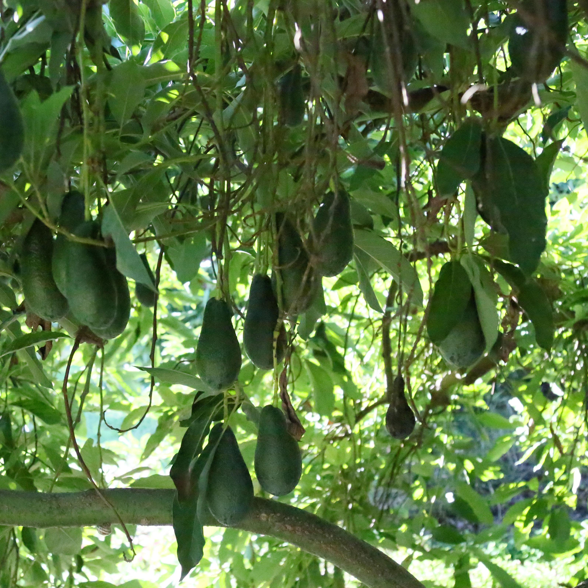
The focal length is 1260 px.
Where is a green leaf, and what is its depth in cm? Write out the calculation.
Location: (514, 199)
Edges: (495, 137), (534, 270)
Size in pixels = √((534 - 495)² + (270 - 137)²) = 139 px
True size ≈ 13.4 cm
Distance from the camera = focal length · true size / size in pixels = 1260 · 13.4 / 139 = 121.5 cm
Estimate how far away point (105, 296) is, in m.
1.232
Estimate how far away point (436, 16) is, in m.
1.229
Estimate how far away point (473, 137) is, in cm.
125.2
